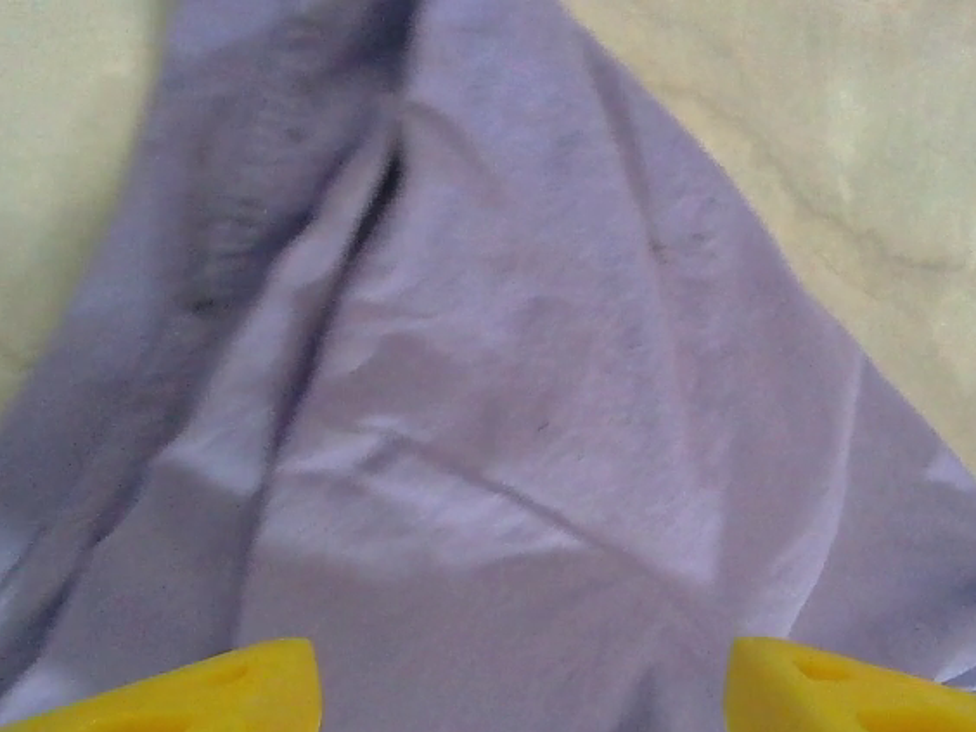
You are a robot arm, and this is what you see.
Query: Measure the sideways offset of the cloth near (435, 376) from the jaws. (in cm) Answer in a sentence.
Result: The left/right gap between the gripper fingers and the cloth near (435, 376) measures 1.8 cm left.
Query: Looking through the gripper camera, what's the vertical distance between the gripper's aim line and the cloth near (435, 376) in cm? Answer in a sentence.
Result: In the gripper's frame, the cloth near (435, 376) sits relative to its pointing line, up or down, at 1.5 cm up.
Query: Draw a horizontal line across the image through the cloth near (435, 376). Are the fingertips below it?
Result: Yes.
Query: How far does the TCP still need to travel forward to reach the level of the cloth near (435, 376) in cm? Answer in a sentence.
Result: The approach-axis offset between the TCP and the cloth near (435, 376) is 6.9 cm.
